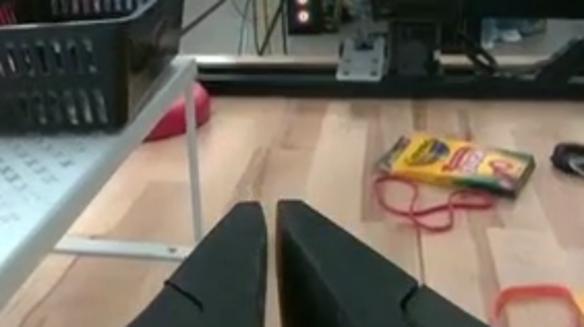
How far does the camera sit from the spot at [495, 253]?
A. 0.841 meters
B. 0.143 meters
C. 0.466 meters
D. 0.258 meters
C

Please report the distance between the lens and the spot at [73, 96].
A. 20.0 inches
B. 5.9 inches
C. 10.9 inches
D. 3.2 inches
C

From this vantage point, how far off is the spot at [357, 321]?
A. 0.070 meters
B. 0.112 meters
A

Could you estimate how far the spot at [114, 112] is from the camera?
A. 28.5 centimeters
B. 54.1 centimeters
A

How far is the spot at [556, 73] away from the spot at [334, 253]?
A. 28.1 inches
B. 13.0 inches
A

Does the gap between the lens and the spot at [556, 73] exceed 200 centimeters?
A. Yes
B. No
B

